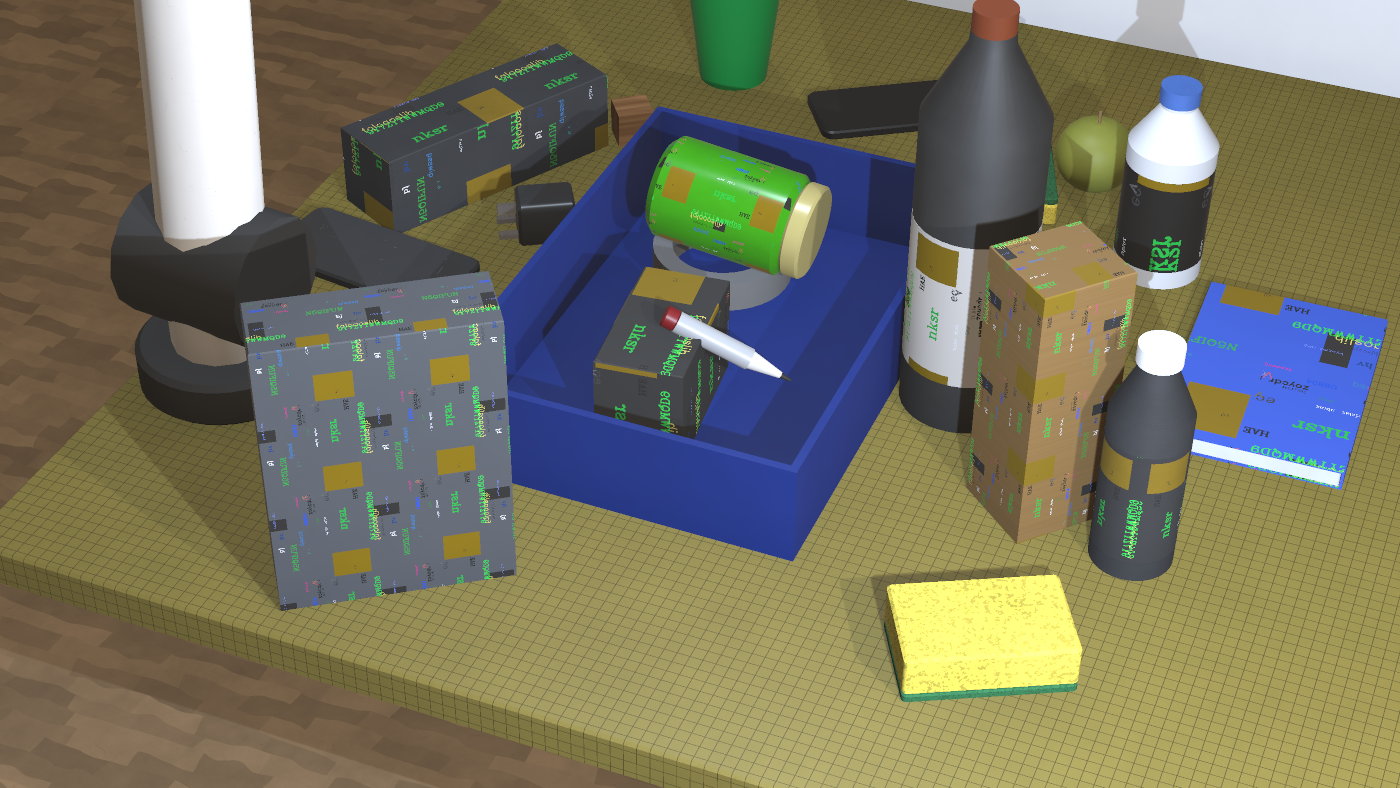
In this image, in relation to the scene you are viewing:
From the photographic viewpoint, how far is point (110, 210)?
358.1 centimetres

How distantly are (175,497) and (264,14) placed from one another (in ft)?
8.32

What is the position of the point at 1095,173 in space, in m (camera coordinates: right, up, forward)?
(0.311, 0.173, 1.917)

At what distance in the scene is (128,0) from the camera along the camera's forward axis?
4.09m

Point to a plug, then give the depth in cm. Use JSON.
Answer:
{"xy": [535, 211], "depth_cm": 186.2}

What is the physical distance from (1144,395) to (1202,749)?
8.60 inches

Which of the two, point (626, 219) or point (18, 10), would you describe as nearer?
point (626, 219)

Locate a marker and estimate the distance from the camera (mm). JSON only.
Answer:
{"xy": [718, 342], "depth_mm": 1659}

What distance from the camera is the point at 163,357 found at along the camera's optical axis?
1.71m

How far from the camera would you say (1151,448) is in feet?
4.97

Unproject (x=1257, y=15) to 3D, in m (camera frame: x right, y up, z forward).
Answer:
(0.475, 0.323, 2.080)

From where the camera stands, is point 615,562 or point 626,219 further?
point 626,219

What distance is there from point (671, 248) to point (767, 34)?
0.30m

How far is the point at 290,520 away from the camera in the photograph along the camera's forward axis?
151.1 cm

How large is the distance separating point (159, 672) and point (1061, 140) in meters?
1.37

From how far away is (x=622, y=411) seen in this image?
65.22 inches

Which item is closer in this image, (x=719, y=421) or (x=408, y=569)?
(x=408, y=569)

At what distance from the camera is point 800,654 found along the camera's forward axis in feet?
5.01

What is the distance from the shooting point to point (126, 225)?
5.462 feet
